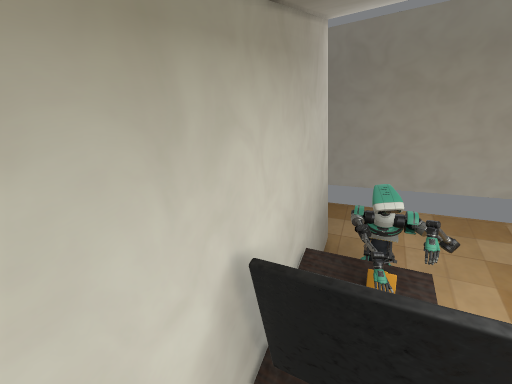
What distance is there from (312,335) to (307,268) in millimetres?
1011

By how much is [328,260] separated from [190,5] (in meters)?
1.894

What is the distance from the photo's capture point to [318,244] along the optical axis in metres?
2.768

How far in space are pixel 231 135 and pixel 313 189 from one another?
4.992ft

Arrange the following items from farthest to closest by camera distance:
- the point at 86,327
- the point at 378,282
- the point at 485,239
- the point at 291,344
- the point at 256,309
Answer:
the point at 485,239 → the point at 378,282 → the point at 256,309 → the point at 291,344 → the point at 86,327

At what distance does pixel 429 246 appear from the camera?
1.460 meters

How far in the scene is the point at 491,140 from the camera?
3.231 m

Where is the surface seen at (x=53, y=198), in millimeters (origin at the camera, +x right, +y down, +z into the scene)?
(-362, 12, 403)

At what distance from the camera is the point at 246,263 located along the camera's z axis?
3.606ft

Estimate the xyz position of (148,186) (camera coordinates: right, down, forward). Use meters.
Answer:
(-0.273, -0.014, 0.573)

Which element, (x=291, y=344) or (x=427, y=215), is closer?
(x=291, y=344)

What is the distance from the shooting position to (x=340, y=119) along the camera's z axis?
3962 mm

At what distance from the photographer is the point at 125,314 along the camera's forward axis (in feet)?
1.808

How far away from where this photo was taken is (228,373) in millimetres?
1045

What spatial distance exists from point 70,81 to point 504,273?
387.7 centimetres

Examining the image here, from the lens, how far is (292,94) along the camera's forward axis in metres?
1.442

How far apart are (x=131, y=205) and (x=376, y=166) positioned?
4374mm

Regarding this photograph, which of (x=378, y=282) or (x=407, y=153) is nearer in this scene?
(x=378, y=282)

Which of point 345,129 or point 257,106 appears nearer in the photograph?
point 257,106

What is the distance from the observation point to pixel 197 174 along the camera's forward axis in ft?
2.395

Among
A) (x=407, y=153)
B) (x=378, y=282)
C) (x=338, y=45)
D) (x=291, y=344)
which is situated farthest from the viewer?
(x=407, y=153)

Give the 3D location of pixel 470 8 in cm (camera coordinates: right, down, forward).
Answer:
(256.8, -219.7, 270.3)

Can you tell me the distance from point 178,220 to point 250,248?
529 mm
